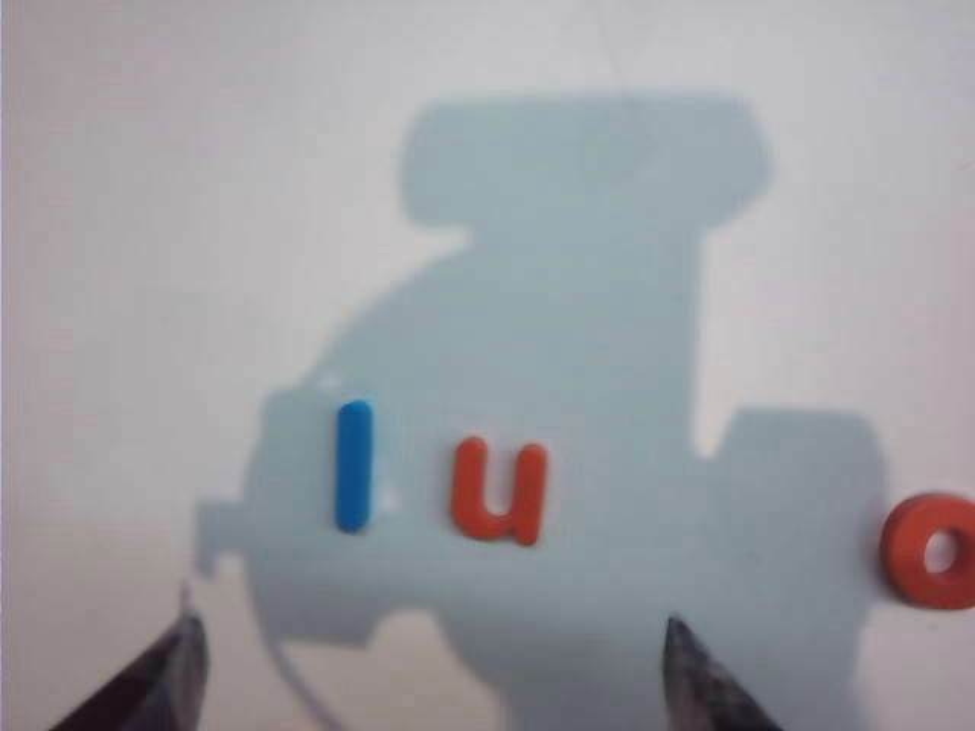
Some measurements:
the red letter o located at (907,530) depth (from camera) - 0.151 m.
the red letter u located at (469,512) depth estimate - 0.166 m.
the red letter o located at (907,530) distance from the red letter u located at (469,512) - 0.097 m.
